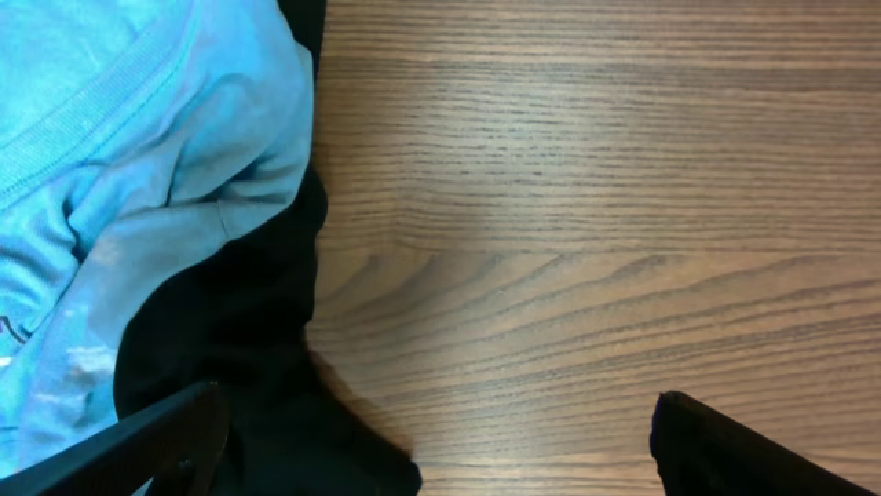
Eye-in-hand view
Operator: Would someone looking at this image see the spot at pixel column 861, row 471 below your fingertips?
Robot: Yes
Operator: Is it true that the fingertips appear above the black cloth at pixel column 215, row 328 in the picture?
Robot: No
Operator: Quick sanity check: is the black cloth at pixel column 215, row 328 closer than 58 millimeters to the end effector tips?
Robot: No
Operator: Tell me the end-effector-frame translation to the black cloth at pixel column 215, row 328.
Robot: 99 millimeters to the left, 46 millimeters down, 90 millimeters forward
